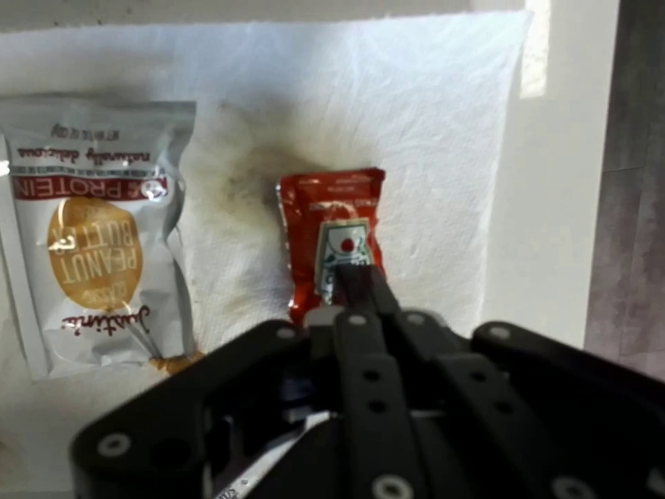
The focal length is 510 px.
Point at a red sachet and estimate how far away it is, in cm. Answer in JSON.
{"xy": [328, 199], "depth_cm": 17.4}
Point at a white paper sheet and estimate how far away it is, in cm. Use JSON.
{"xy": [377, 92], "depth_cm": 16.7}
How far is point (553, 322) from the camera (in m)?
0.203
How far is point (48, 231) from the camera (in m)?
0.171
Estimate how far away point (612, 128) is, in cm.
103.8
